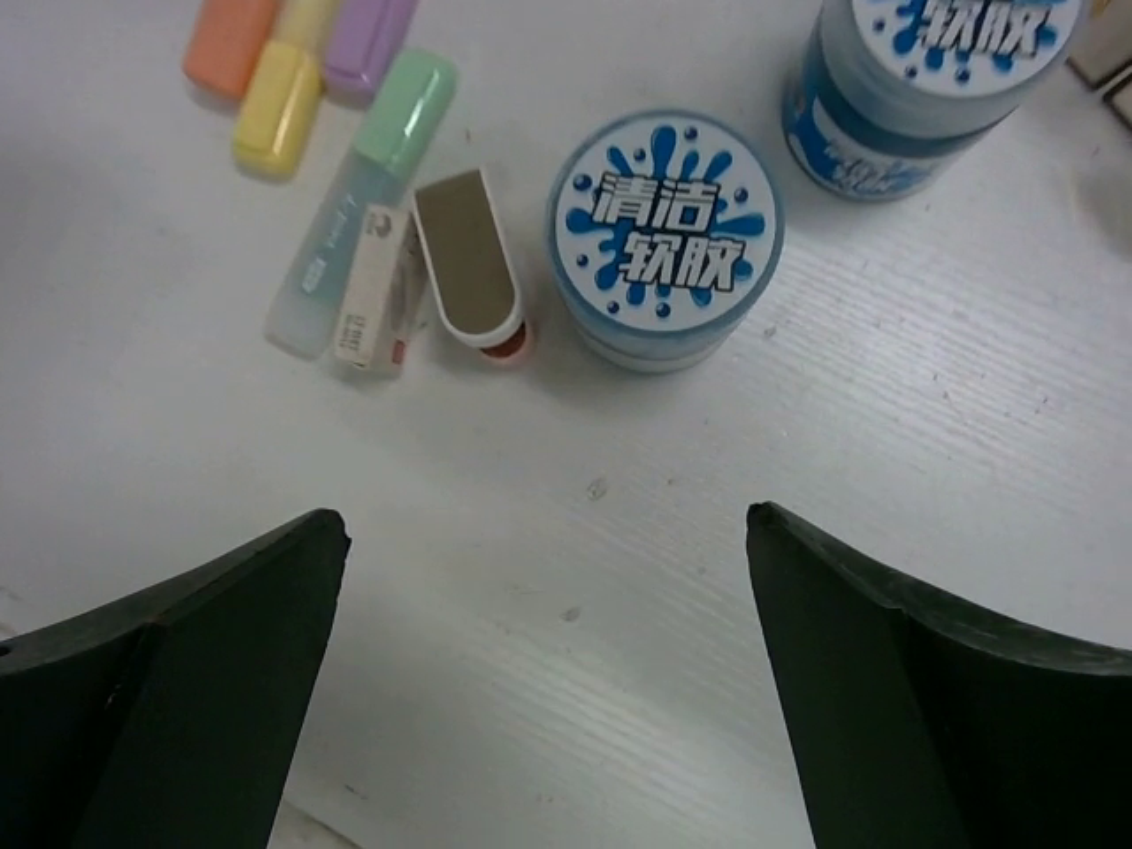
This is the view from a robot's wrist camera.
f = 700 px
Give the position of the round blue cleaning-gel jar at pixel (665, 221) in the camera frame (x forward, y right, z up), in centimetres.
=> [18.5, 2.6, 5.5]
